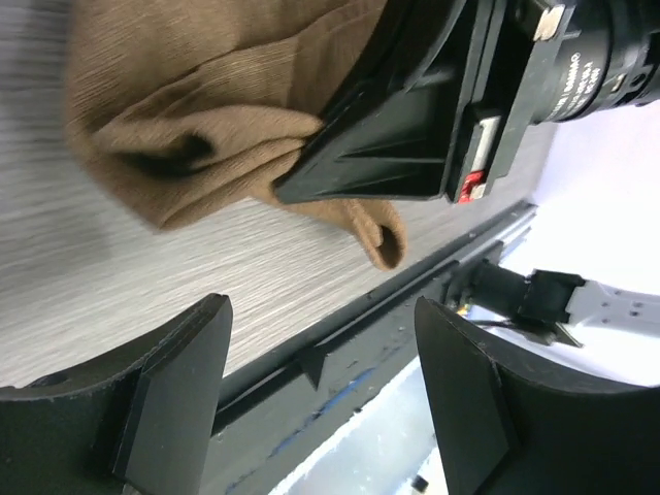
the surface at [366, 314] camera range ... 37 centimeters
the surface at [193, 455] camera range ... 11 centimeters
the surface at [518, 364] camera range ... 8 centimeters
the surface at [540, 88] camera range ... 14 centimeters
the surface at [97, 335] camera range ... 17 centimeters
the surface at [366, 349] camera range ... 38 centimeters
